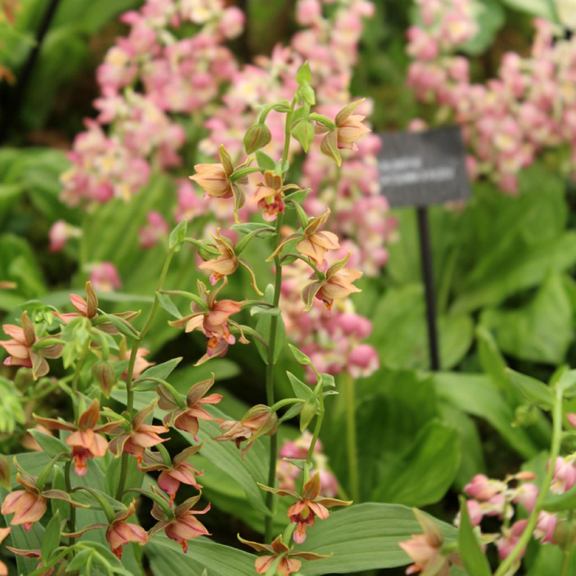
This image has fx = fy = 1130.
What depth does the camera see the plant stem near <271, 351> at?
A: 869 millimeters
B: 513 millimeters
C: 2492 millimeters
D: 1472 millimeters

B: 513 millimeters

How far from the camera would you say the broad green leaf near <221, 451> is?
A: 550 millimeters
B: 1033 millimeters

A: 550 millimeters

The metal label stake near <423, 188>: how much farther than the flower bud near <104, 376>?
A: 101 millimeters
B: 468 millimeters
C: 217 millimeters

B: 468 millimeters

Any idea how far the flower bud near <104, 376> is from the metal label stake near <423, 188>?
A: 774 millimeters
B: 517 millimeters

B: 517 millimeters

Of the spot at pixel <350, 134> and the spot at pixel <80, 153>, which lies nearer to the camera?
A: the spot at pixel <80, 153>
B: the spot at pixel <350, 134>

B: the spot at pixel <350, 134>

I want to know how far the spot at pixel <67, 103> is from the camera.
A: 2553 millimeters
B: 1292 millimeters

B: 1292 millimeters

